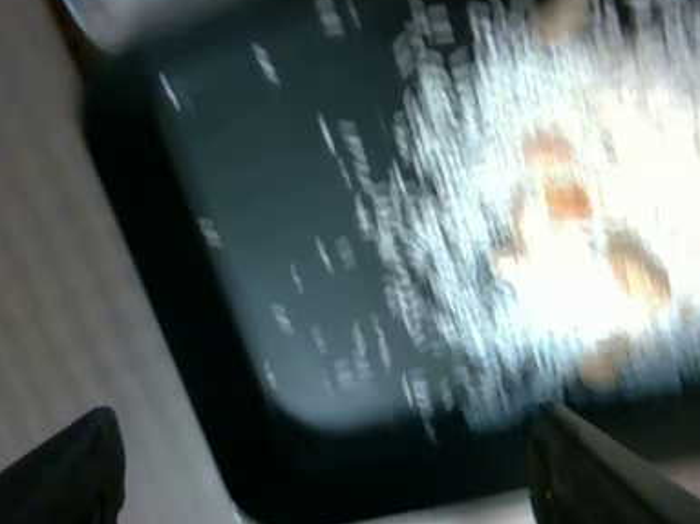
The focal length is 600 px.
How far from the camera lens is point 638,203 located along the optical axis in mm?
208

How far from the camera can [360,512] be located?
223 mm

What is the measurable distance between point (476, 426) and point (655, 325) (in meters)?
0.08

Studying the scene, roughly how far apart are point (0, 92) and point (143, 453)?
16.7 centimetres

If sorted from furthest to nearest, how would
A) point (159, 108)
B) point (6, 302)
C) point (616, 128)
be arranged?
point (6, 302) → point (159, 108) → point (616, 128)

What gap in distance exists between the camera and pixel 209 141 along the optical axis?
0.744ft

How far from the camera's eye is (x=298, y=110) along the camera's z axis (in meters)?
0.22

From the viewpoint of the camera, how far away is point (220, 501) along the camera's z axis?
0.862ft

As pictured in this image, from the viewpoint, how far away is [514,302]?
0.735ft

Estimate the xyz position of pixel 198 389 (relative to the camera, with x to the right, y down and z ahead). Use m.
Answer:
(-0.055, 0.046, 0.213)

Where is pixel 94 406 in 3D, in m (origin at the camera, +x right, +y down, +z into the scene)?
(-0.115, 0.065, 0.261)

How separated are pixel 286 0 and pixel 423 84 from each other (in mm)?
59

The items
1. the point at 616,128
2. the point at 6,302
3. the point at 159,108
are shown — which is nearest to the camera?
the point at 616,128

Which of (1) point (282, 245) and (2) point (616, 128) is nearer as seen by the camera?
(2) point (616, 128)

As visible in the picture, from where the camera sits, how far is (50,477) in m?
0.07

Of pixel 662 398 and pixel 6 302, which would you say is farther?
pixel 6 302

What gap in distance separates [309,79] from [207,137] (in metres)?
0.05

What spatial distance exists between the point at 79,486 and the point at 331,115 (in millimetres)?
167

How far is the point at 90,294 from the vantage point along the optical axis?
24.9cm

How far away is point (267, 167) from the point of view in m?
0.23

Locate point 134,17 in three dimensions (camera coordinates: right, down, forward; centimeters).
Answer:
(-8.1, -9.2, 21.5)

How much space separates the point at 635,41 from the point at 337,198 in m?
0.11
